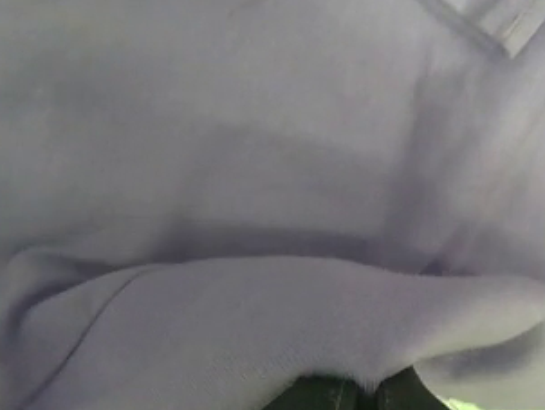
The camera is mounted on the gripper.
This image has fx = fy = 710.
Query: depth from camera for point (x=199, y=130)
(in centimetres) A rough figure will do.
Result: 20 centimetres
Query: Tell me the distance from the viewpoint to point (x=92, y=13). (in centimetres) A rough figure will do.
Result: 19 centimetres
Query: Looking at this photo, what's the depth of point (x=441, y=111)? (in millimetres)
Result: 185 millimetres
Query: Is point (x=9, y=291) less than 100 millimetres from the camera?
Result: no
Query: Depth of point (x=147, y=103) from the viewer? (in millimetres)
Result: 198 millimetres
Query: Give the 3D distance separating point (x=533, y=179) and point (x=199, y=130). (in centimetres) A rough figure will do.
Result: 10 centimetres
